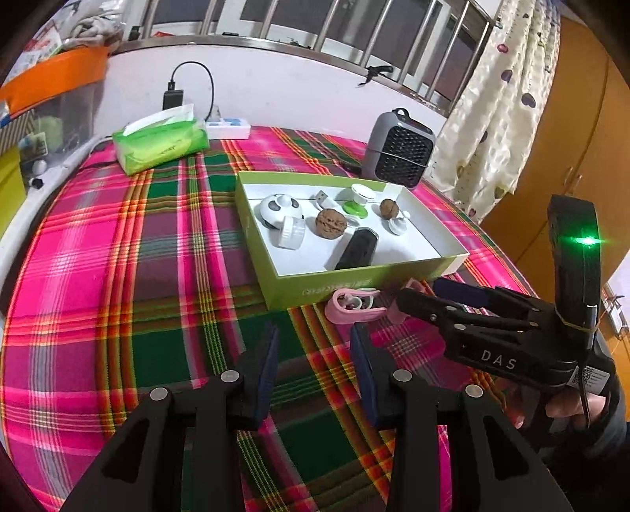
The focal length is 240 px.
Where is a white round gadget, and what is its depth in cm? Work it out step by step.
Location: (294, 226)
Edge pixels: (289, 249), (296, 217)
Apparent size = sqrt((296 - 289)^2 + (249 - 217)^2) = 33 px
True size: about 2.8 cm
Distance = focal length * true size / apparent size = 240 * 2.8 / 33 = 20.4 cm
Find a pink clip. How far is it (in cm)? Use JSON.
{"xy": [338, 313], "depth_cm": 16.8}
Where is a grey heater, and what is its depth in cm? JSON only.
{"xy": [401, 144], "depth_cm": 33.6}
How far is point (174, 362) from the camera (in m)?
0.121
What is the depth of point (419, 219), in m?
0.314
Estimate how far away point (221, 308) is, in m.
0.157
